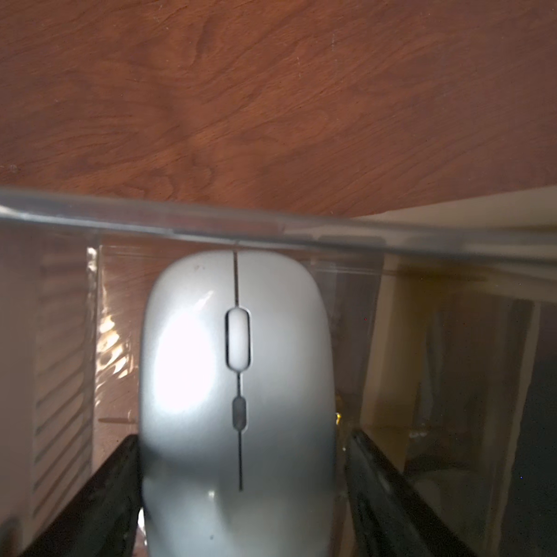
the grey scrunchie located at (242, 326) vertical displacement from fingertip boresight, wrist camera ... Not in the image.
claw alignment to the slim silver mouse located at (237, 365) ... 0.4 cm to the left and 3.0 cm up.
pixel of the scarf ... No scarf in this image.
